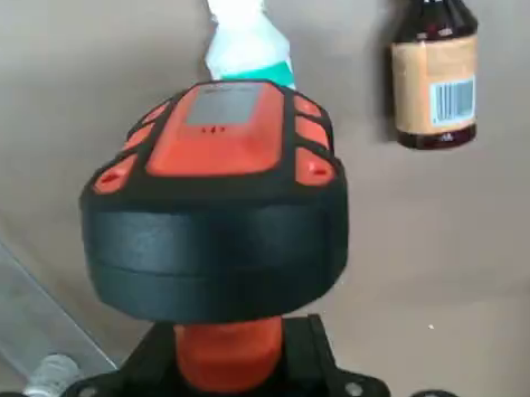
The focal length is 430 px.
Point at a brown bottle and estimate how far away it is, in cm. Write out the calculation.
Position in the image: (435, 58)
Opposite edges: (389, 48), (476, 48)
Span in the image = 476 − 389 = 87 px
Actual span ≈ 4.4 cm
Distance from the camera = focal length × actual span / span in the image = 430 × 4.4 / 87 = 21.7 cm
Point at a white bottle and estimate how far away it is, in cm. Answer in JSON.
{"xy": [244, 36], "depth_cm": 21.9}
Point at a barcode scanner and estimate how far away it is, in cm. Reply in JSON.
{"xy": [217, 202], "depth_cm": 7.7}
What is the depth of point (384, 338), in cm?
35.1
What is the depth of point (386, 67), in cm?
26.0
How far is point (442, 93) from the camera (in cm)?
22.6
